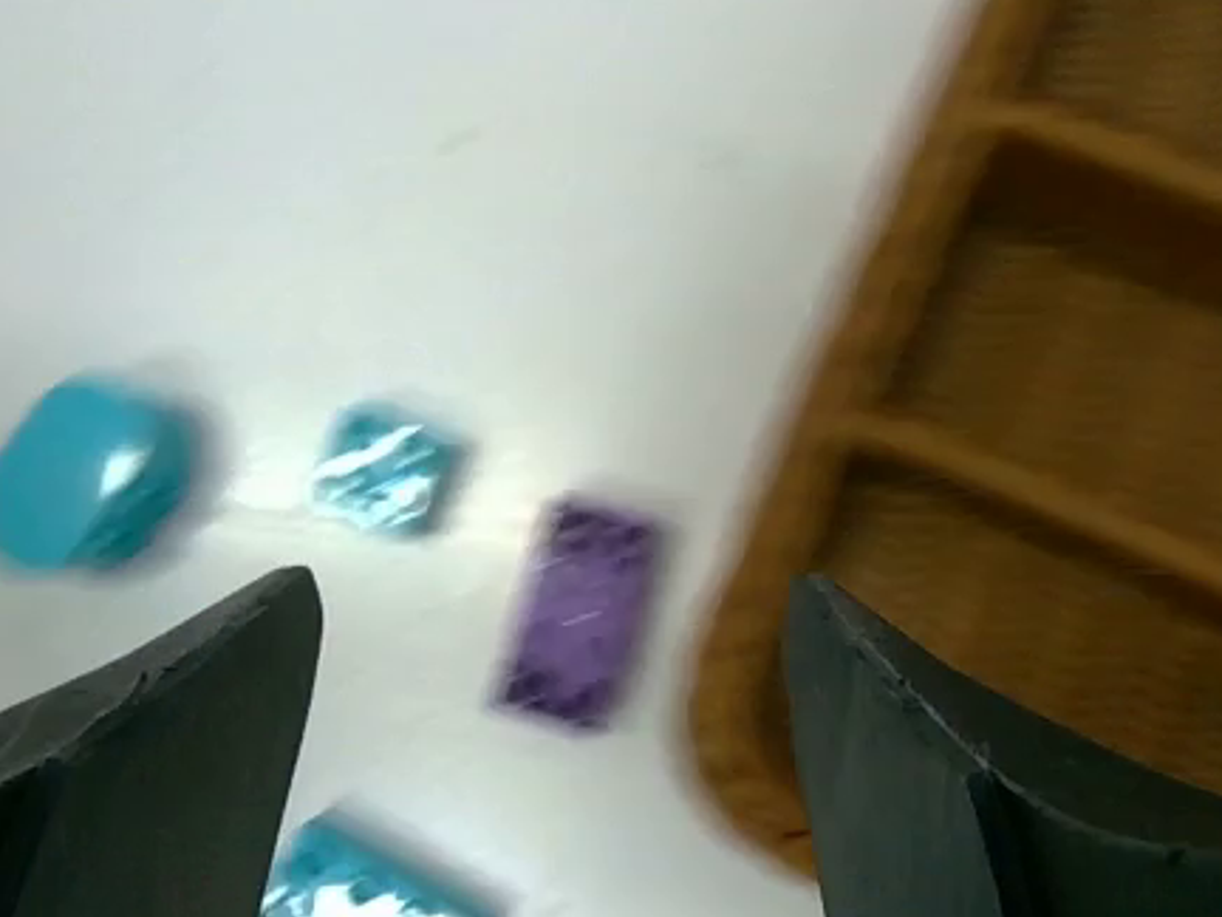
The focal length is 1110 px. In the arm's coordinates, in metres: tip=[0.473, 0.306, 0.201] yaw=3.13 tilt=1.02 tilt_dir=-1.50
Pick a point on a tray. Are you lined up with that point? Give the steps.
Tray: pixel (1130, 440)
Spot straight below the gripper: (653, 607)
Offset right in the image: about 0.134 m
Offset up in the image: about 0.047 m
Image right, in the arm's axes = (cos(yaw), sin(yaw)) = (cos(3.13), sin(3.13)) = (-1.000, 0.012)
Image up, in the arm's axes = (-sin(yaw), cos(yaw)) = (-0.012, -1.000)
Move = offset right * image right + offset up * image up = 0.134 * (-1.000, 0.012) + 0.047 * (-0.012, -1.000) = (-0.135, -0.045) m
Target = tip + move = (0.473, 0.306) + (-0.135, -0.045) = (0.338, 0.261) m
Distance to move = sqrt((-0.135)^2 + (-0.045)^2) = 0.142 m
Lined up (within 0.02 m)? 0.142 >= 0.02, so no
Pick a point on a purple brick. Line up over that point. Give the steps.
Purple brick: pixel (578, 609)
Spot straight below the gripper: (653, 607)
Offset right in the image: about -0.021 m
Offset up in the image: about 0.000 m
Image right, in the arm's axes = (cos(yaw), sin(yaw)) = (cos(3.13), sin(3.13)) = (-1.000, 0.012)
Image up, in the arm's axes = (-sin(yaw), cos(yaw)) = (-0.012, -1.000)
Move = offset right * image right + offset up * image up = -0.021 * (-1.000, 0.012) + 0.000 * (-0.012, -1.000) = (0.021, 0.000) m
Target = tip + move = (0.473, 0.306) + (0.021, 0.000) = (0.494, 0.306) m
Distance to move = sqrt(0.021^2 + 0.000^2) = 0.021 m
Lined up before moving (within 0.02 m)? 0.021 >= 0.02, so no
